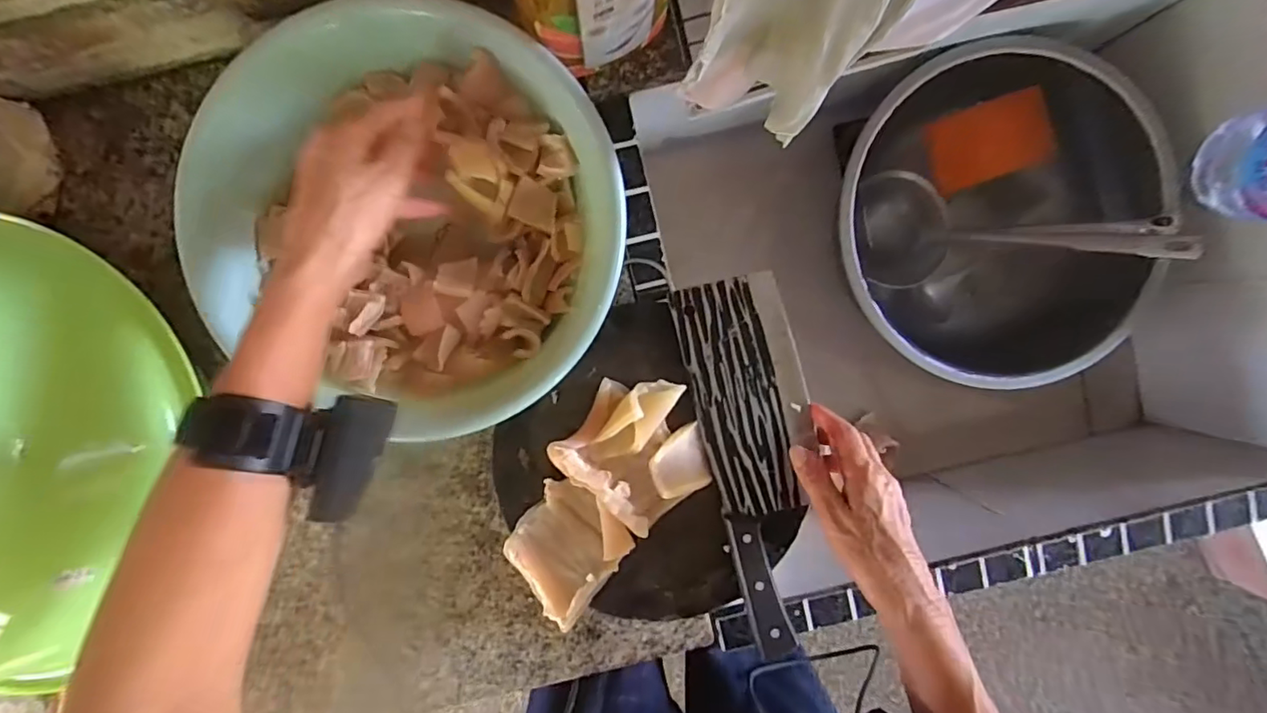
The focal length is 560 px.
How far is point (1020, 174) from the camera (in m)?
0.51
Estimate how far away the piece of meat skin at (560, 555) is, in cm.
44.7
